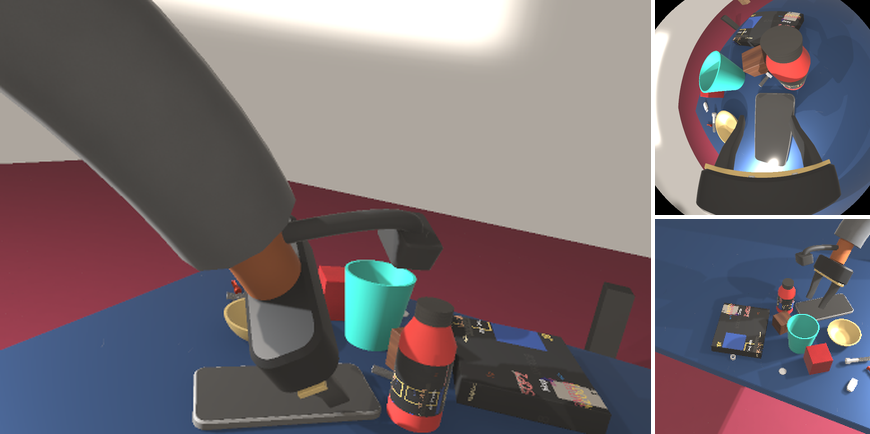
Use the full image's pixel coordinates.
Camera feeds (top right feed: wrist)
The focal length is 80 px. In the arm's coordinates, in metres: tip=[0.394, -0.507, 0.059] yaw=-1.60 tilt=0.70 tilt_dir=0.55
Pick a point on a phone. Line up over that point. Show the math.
Phone: pixel (773, 127)
Where the gripper would land if lowered vertically: (773, 116)
Gap right in the image ~ 0.002 m
Gap up in the image ~ -0.019 m
Image right, in the arm's axes = (cos(yaw), sin(yaw)) = (cos(-1.60), sin(-1.60)) = (-0.029, -1.000)
Image up, in the arm's axes = (-sin(yaw), cos(yaw)) = (1.000, -0.029)
Move = gap right * image right + gap up * image up = 0.002 * (-0.029, -1.000) + (-0.019) * (1.000, -0.029) = (-0.019, -0.001) m
Goal = tip + move = (0.394, -0.507) + (-0.019, -0.001) = (0.375, -0.508) m
Length of the move = sqrt((-0.019)**2 + (-0.001)**2) = 0.019 m
Lined up before moving (within 0.02 m)? 0.019 < 0.02, so yes
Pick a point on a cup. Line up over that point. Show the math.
Cup: pixel (724, 76)
Where the gripper would land if lowered vertically: (773, 116)
Gap right in the image ~ -0.062 m
Gap up in the image ~ 0.067 m
Image right, in the arm's axes = (cos(yaw), sin(yaw)) = (cos(-1.60), sin(-1.60)) = (-0.029, -1.000)
Image up, in the arm's axes = (-sin(yaw), cos(yaw)) = (1.000, -0.029)
Move = gap right * image right + gap up * image up = -0.062 * (-0.029, -1.000) + 0.067 * (1.000, -0.029) = (0.069, 0.060) m
Goal = tip + move = (0.394, -0.507) + (0.069, 0.060) = (0.463, -0.447) m
Length of the move = sqrt(0.069**2 + 0.060**2) = 0.091 m
Lined up before moving (within 0.02 m)? 0.091 >= 0.02, so no
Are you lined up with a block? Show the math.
Block: pixel (754, 61)
Where the gripper would land if lowered vertically: (773, 116)
Gap right in the image ~ -0.021 m
Gap up in the image ~ 0.092 m
Image right, in the arm's axes = (cos(yaw), sin(yaw)) = (cos(-1.60), sin(-1.60)) = (-0.029, -1.000)
Image up, in the arm's axes = (-sin(yaw), cos(yaw)) = (1.000, -0.029)
Move = gap right * image right + gap up * image up = -0.021 * (-0.029, -1.000) + 0.092 * (1.000, -0.029) = (0.093, 0.018) m
Goal = tip + move = (0.394, -0.507) + (0.093, 0.018) = (0.487, -0.489) m
Length of the move = sqrt(0.093**2 + 0.018**2) = 0.095 m
Lined up (within 0.02 m)? 0.095 >= 0.02, so no
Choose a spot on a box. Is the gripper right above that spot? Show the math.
Box: pixel (763, 23)
Where the gripper would land if lowered vertically: (773, 116)
Gap right in the image ~ -0.013 m
Gap up in the image ~ 0.211 m
Image right, in the arm's axes = (cos(yaw), sin(yaw)) = (cos(-1.60), sin(-1.60)) = (-0.029, -1.000)
Image up, in the arm's axes = (-sin(yaw), cos(yaw)) = (1.000, -0.029)
Move = gap right * image right + gap up * image up = -0.013 * (-0.029, -1.000) + 0.211 * (1.000, -0.029) = (0.211, 0.007) m
Goal = tip + move = (0.394, -0.507) + (0.211, 0.007) = (0.605, -0.500) m
Length of the move = sqrt(0.211**2 + 0.007**2) = 0.211 m
Lined up (within 0.02 m)? 0.211 >= 0.02, so no
